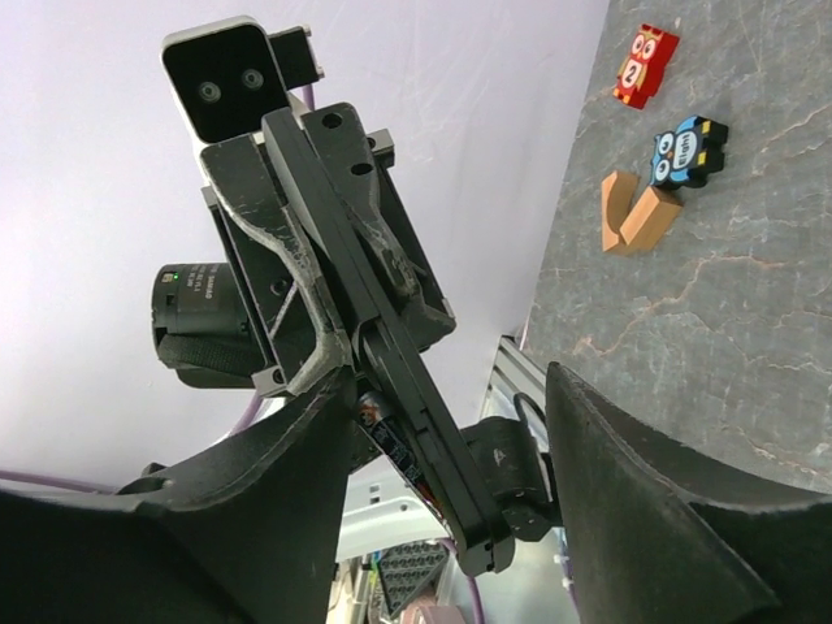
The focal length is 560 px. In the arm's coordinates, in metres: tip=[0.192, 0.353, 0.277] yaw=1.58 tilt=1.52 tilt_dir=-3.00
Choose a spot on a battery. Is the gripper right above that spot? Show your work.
Battery: at (391, 436)
Spot straight below the gripper: (450, 378)
Offset right in the picture ≈ 0.002 m
Offset up in the picture ≈ -0.018 m
Picture right, in the arm's axes = (cos(yaw), sin(yaw)) = (cos(1.58), sin(1.58)) = (-0.009, 1.000)
Picture up, in the arm's axes = (-sin(yaw), cos(yaw)) = (-1.000, -0.009)
Move = offset right * picture right + offset up * picture up = 0.002 * (-0.009, 1.000) + (-0.018) * (-1.000, -0.009) = (0.018, 0.002) m
Goal = tip + move = (0.192, 0.353) + (0.018, 0.002) = (0.210, 0.355) m
Length of the move = sqrt(0.018^2 + 0.002^2) = 0.018 m
Lined up (within 0.02 m)? 0.018 < 0.02, so yes
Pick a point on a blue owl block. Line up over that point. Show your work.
Blue owl block: at (687, 150)
Spot straight below the gripper: (450, 378)
Offset right in the picture ≈ -0.102 m (measured in the arm's xy plane; from this camera angle, the point appears right of the landing spot)
Offset up in the picture ≈ 0.280 m
Picture right, in the arm's axes = (cos(yaw), sin(yaw)) = (cos(1.58), sin(1.58)) = (-0.009, 1.000)
Picture up, in the arm's axes = (-sin(yaw), cos(yaw)) = (-1.000, -0.009)
Move = offset right * picture right + offset up * picture up = -0.102 * (-0.009, 1.000) + 0.280 * (-1.000, -0.009) = (-0.279, -0.105) m
Goal = tip + move = (0.192, 0.353) + (-0.279, -0.105) = (-0.087, 0.248) m
Length of the move = sqrt((-0.279)^2 + (-0.105)^2) = 0.298 m
Lined up before moving (within 0.02 m)? 0.298 >= 0.02, so no
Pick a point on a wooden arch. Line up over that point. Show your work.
Wooden arch: at (616, 190)
Spot straight below the gripper: (450, 378)
Offset right in the picture ≈ -0.189 m (measured in the arm's xy plane; from this camera angle, the point appears right of the landing spot)
Offset up in the picture ≈ 0.313 m
Picture right, in the arm's axes = (cos(yaw), sin(yaw)) = (cos(1.58), sin(1.58)) = (-0.009, 1.000)
Picture up, in the arm's axes = (-sin(yaw), cos(yaw)) = (-1.000, -0.009)
Move = offset right * picture right + offset up * picture up = -0.189 * (-0.009, 1.000) + 0.313 * (-1.000, -0.009) = (-0.311, -0.192) m
Goal = tip + move = (0.192, 0.353) + (-0.311, -0.192) = (-0.119, 0.161) m
Length of the move = sqrt((-0.311)^2 + (-0.192)^2) = 0.365 m
Lined up before moving (within 0.02 m)? 0.365 >= 0.02, so no
